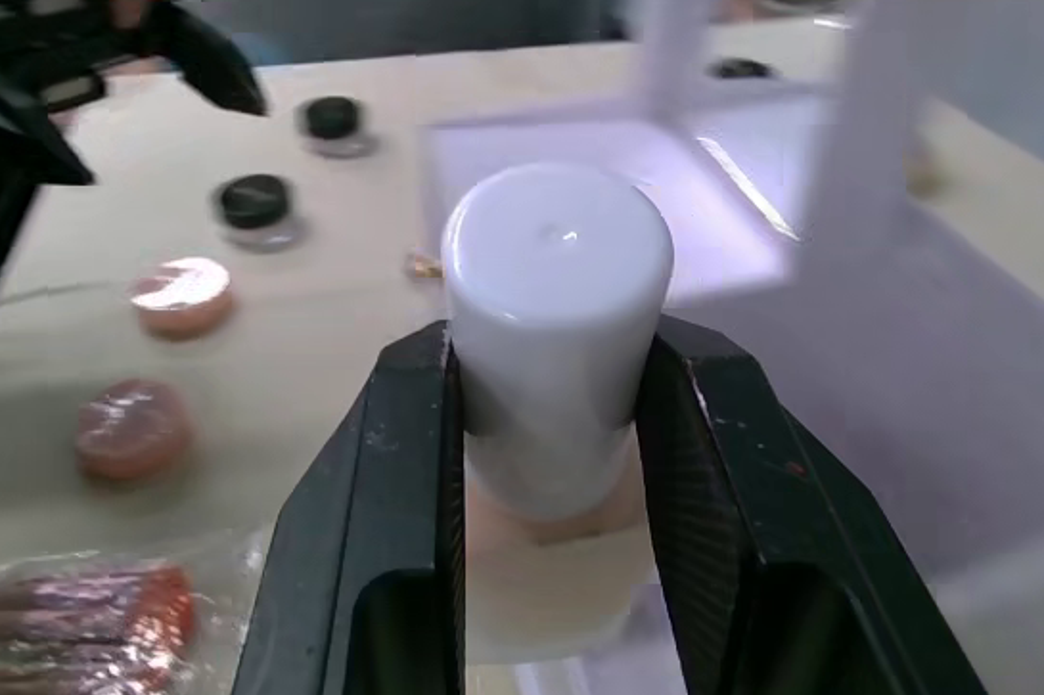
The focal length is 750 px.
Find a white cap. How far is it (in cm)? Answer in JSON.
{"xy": [554, 295], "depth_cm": 7.7}
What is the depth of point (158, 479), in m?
0.352
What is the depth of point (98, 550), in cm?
32.2
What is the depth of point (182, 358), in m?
0.418
